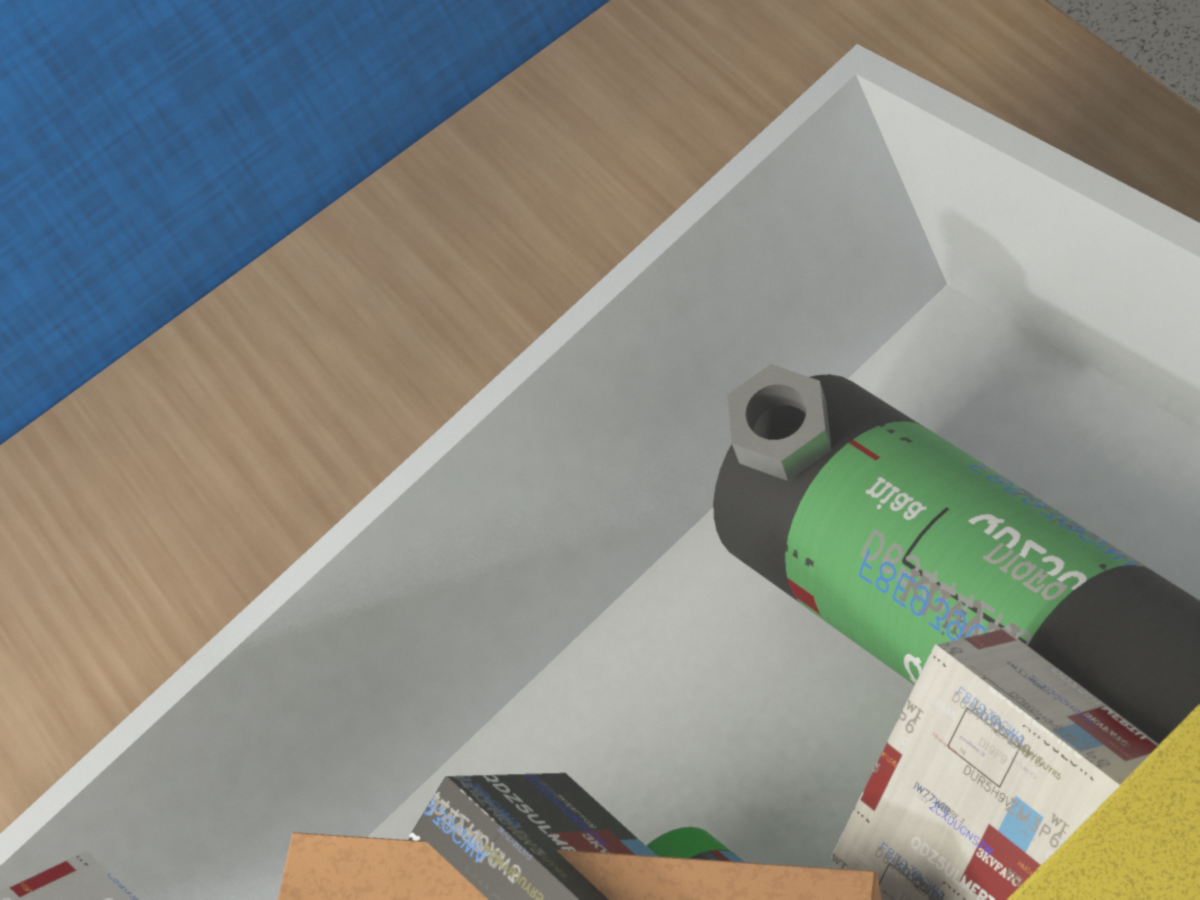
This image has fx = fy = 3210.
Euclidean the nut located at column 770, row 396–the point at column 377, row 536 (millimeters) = 144
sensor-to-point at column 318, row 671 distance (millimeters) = 1119
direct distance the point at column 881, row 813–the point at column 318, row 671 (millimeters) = 222
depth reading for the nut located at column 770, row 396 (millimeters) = 1106
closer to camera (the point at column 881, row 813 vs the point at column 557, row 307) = point at column 881, row 813
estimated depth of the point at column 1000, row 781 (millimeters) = 975
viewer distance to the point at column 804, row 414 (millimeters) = 1118
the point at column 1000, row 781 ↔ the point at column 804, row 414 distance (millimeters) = 190
